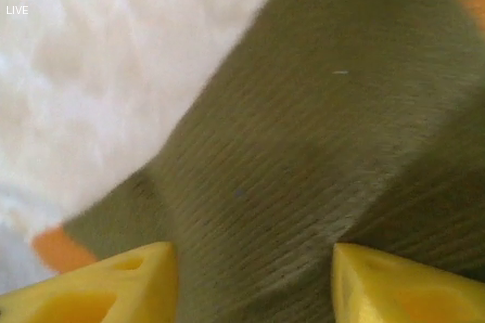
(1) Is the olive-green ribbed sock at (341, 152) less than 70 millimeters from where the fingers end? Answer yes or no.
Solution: Yes.
